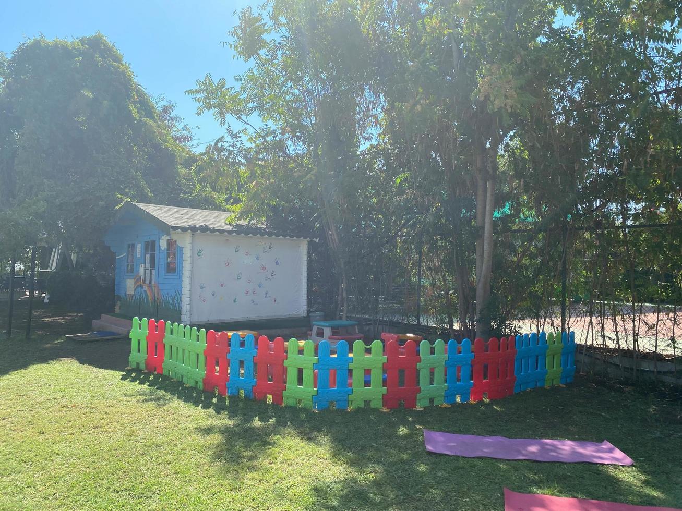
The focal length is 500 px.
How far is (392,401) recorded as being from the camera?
19.9 feet

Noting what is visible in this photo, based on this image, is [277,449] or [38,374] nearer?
[277,449]

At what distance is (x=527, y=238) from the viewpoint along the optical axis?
841 cm

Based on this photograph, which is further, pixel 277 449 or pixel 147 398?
pixel 147 398

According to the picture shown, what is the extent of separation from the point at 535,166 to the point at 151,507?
265 inches

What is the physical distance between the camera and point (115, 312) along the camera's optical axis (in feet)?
51.7

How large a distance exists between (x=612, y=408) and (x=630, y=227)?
2.60 metres

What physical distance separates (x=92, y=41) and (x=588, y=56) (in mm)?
18421

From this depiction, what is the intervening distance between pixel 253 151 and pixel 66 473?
9901 millimetres

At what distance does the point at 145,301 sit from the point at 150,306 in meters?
0.33

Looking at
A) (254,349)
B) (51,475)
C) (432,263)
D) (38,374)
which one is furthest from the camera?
(432,263)

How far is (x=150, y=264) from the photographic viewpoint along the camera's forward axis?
14.0 metres

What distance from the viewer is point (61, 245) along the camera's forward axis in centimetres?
1928

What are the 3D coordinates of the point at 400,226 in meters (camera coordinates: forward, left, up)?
(11.16, -1.32, 0.64)

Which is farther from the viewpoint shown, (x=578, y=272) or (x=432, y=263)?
(x=432, y=263)

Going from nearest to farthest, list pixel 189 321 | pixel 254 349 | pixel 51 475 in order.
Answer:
pixel 51 475, pixel 254 349, pixel 189 321

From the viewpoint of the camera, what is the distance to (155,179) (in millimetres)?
20031

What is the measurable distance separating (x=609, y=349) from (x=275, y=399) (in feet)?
18.2

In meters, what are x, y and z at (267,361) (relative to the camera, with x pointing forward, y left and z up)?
(6.23, 0.91, -1.31)

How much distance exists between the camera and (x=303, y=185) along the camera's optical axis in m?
11.5

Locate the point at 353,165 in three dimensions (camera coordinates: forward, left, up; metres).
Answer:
(10.90, -0.27, 1.95)

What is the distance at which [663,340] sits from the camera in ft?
25.8

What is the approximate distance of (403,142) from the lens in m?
9.34
